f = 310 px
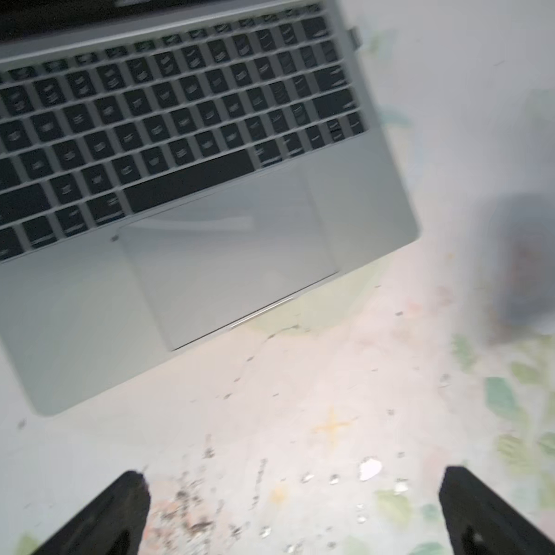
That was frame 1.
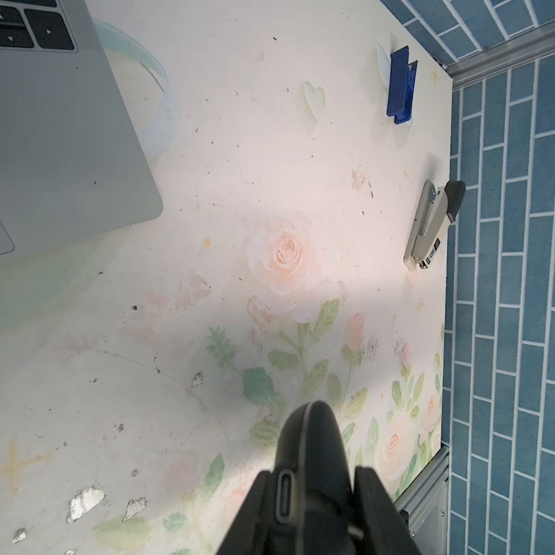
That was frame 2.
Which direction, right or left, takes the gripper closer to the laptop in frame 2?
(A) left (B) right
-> (A) left
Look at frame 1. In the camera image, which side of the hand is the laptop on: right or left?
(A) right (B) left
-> (B) left
